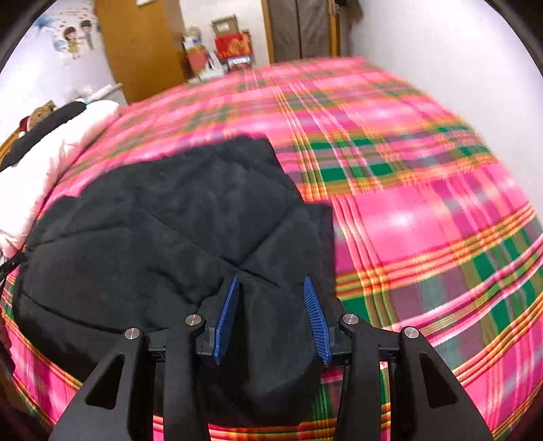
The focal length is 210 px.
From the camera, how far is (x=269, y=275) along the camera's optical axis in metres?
0.14

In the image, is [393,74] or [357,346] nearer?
[357,346]

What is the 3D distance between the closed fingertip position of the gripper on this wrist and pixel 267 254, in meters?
0.02

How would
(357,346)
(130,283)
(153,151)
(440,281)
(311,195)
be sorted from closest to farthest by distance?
1. (357,346)
2. (130,283)
3. (440,281)
4. (311,195)
5. (153,151)

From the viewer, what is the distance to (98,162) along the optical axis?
1.540 feet

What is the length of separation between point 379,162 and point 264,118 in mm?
265

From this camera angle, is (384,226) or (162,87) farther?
(162,87)

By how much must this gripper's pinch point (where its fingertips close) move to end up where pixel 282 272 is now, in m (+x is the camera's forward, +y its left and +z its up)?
(0.007, -0.007, 0.008)

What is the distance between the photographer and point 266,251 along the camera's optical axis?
144mm

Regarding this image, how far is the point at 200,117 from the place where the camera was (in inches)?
18.84

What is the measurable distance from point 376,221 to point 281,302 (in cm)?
16.0

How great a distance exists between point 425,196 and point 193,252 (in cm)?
28.2

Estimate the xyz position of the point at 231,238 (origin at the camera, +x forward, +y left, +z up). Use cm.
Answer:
(14.9, 2.8, -0.6)

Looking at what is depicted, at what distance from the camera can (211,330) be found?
71 millimetres

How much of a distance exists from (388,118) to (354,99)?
125mm

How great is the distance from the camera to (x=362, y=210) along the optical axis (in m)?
0.23

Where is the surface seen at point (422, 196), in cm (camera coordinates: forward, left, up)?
(22.4, -20.2, 4.5)

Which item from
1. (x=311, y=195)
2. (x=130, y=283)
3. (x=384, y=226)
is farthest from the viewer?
(x=311, y=195)

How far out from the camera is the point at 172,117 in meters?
0.53

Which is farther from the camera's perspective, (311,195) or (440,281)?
(311,195)

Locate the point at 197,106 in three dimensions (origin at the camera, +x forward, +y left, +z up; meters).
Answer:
(0.555, 0.233, 0.395)

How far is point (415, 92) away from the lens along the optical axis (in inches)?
14.76

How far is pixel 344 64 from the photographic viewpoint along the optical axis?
2.019 ft

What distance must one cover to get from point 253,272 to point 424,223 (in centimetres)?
21.1

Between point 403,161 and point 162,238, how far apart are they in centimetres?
33.2

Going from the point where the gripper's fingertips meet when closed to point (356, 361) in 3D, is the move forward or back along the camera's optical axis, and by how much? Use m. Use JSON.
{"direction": "back", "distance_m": 0.076}

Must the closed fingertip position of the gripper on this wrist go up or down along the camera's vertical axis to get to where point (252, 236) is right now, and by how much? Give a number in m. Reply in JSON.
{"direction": "up", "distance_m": 0.032}
